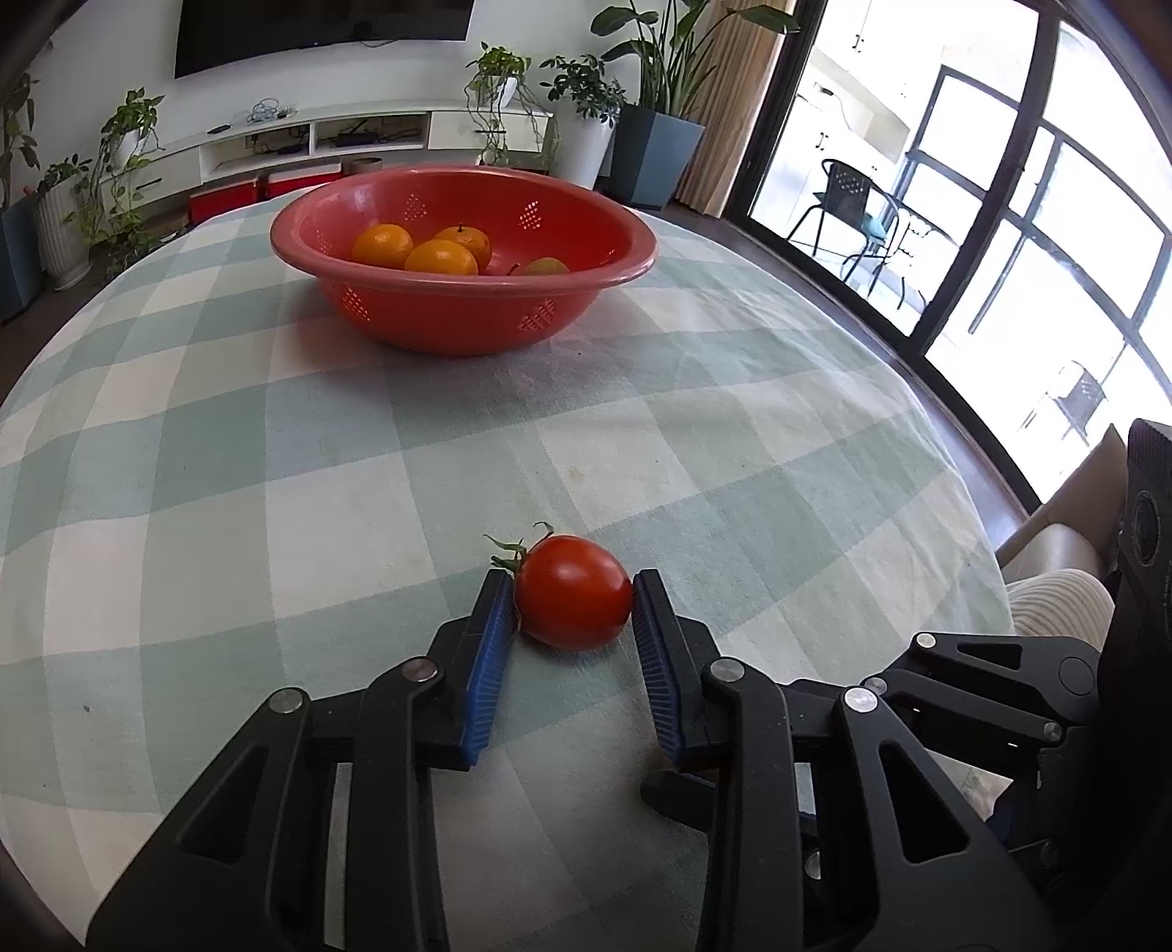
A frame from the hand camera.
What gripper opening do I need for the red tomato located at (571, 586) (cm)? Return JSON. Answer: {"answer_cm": 2.9}
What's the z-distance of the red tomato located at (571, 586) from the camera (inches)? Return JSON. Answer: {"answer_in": 4.2}
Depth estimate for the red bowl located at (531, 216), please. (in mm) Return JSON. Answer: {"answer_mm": 264}
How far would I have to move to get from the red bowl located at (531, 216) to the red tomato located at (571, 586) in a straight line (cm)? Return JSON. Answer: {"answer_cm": 25.2}
